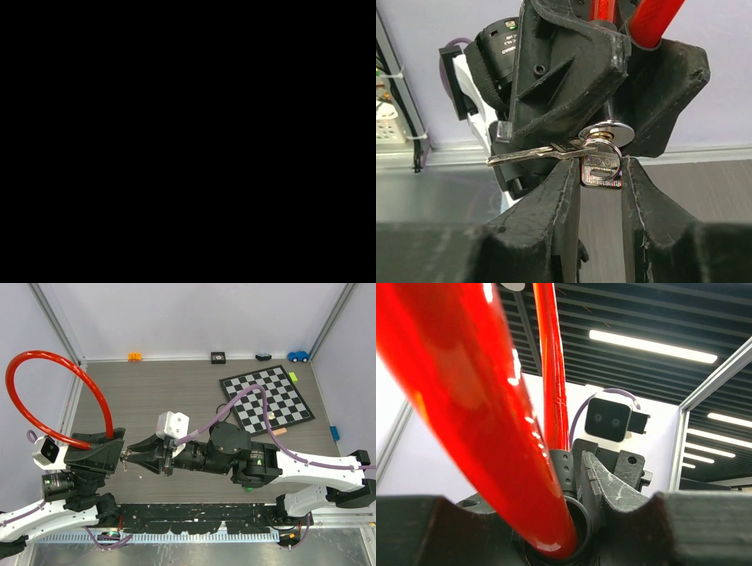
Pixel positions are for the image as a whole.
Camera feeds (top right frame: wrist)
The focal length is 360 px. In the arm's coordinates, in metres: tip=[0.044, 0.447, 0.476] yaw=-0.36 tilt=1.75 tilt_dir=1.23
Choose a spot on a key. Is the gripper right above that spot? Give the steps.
Key: pixel (601, 170)
Spot straight below the gripper: (601, 164)
Gap right in the picture ~ 0.000 m
Gap up in the picture ~ -0.004 m
Picture right, in the arm's axes = (cos(yaw), sin(yaw)) = (cos(-0.36), sin(-0.36)) = (0.936, -0.352)
Picture up, in the arm's axes = (-sin(yaw), cos(yaw)) = (0.352, 0.936)
Move = gap right * picture right + gap up * picture up = 0.000 * (0.936, -0.352) + (-0.004) * (0.352, 0.936) = (-0.001, -0.004) m
New position = tip + move = (0.044, 0.447) + (-0.001, -0.004) = (0.043, 0.443) m
Distance to move = sqrt((-0.001)**2 + (-0.004)**2) = 0.004 m
Lined up (within 0.02 m)? 0.004 < 0.02, so yes
